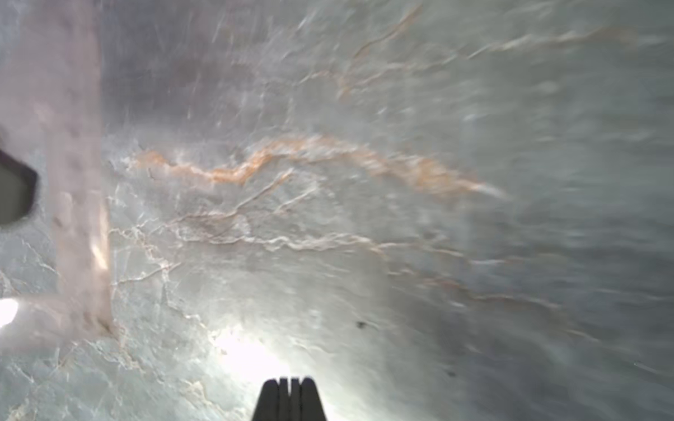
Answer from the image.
| the spot at column 591, row 10 distance to camera | 14cm. |
| the spot at column 474, row 394 depth from viewpoint | 13cm. |
| the spot at column 591, row 10 to the spot at column 15, row 75 dist | 33cm. |
| the spot at column 15, row 75 range from camera | 23cm. |
